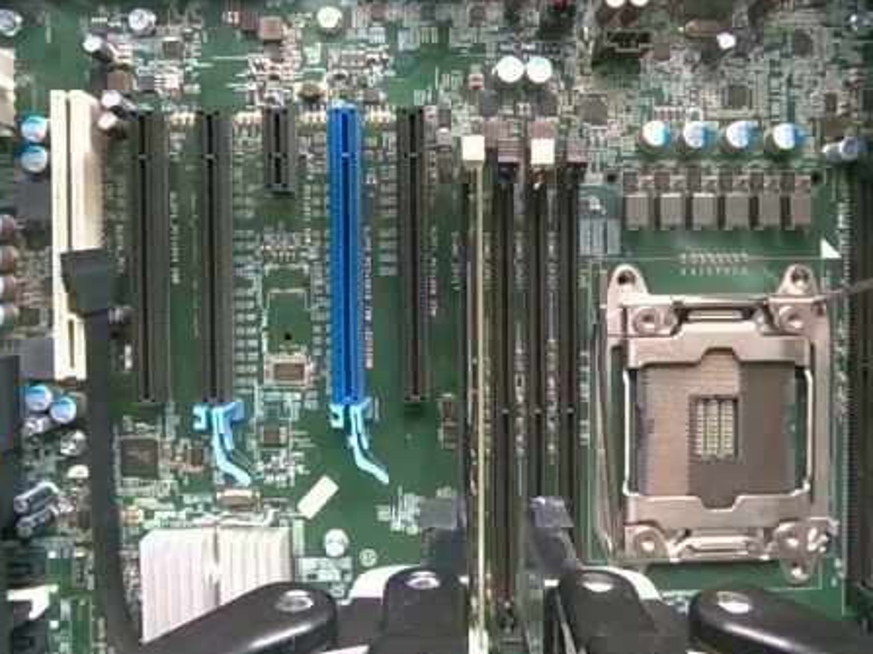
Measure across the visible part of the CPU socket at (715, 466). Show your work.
Physical size ≈ 8.5 cm
Edges: (715, 295), (715, 561)
Size in the image = 561 - 295 = 266 px
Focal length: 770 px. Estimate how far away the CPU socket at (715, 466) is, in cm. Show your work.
Depth = focal length * physical size / size in the image = 770 * 8.5 / 266 = 24.6 cm
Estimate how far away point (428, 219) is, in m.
0.243
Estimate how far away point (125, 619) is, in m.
0.240
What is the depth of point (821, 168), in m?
0.248
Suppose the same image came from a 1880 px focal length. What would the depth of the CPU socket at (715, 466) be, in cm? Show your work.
Depth = focal length * physical size / size in the image = 1880 * 8.5 / 266 = 60.1 cm
